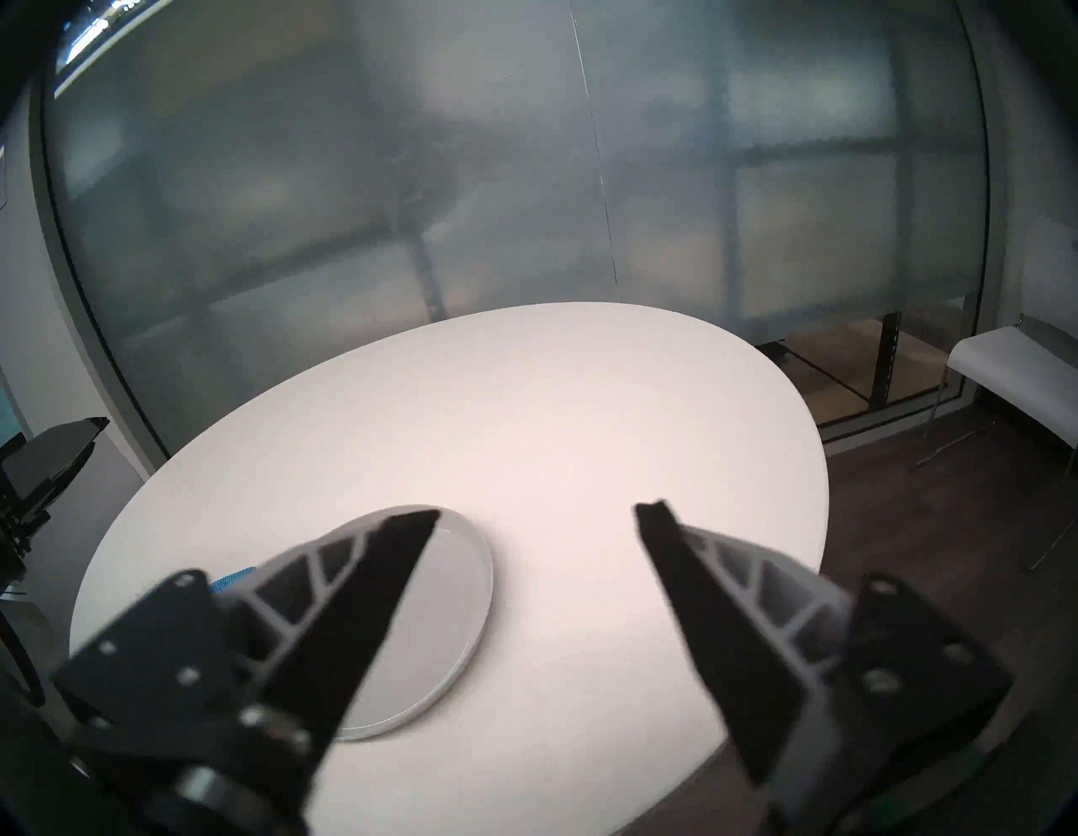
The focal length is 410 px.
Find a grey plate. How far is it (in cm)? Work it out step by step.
Position in the image: (443, 611)
Opposite edges: (388, 730), (478, 532)
Size in the image = √((478 - 388)² + (730 - 532)²) = 217 px
Real size ≈ 14.6 cm
Depth = focal length × real size / size in the image = 410 × 14.6 / 217 = 27.6 cm
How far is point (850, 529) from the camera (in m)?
1.006
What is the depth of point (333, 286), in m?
0.952
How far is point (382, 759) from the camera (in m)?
0.190
